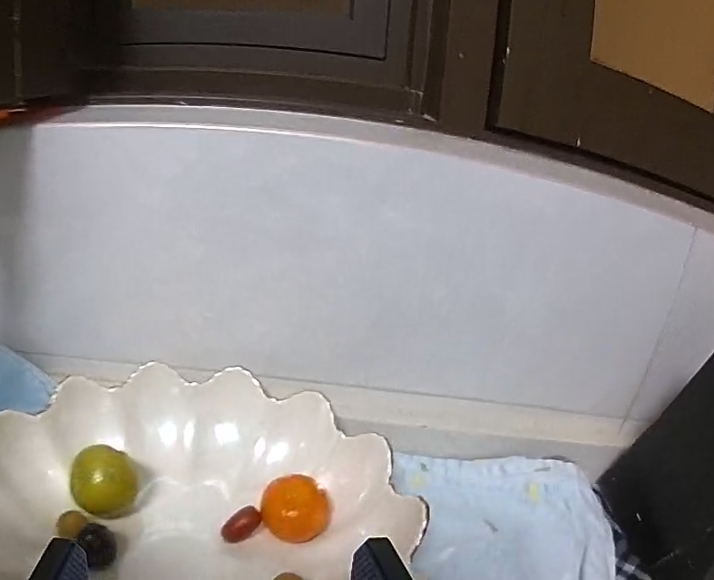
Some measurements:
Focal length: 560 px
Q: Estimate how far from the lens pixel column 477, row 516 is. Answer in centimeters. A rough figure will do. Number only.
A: 38
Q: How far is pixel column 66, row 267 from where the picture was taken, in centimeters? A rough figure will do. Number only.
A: 37
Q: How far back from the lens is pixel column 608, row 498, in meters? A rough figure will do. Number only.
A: 0.43
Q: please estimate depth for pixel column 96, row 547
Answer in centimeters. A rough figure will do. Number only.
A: 27
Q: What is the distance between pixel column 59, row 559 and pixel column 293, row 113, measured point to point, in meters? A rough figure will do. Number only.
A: 0.35
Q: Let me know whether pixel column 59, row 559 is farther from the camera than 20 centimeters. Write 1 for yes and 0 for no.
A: 0
